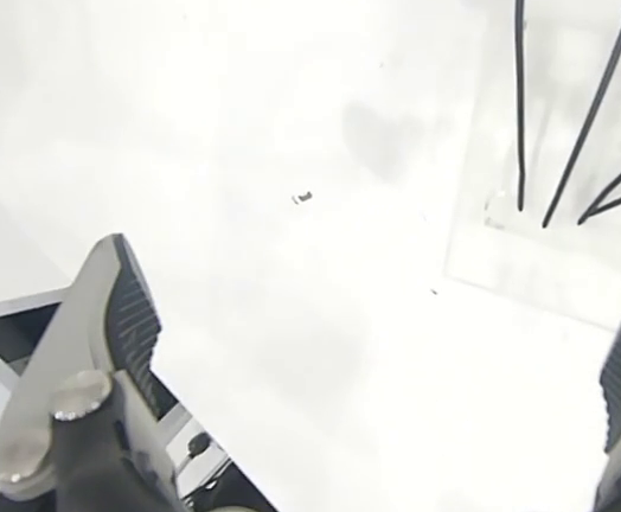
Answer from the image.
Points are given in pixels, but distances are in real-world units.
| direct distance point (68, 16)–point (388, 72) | 184 millimetres |
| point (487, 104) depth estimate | 188 millimetres |
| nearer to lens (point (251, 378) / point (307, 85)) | Point (307, 85) |
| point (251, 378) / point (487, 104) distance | 228 millimetres |
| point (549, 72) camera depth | 171 millimetres |
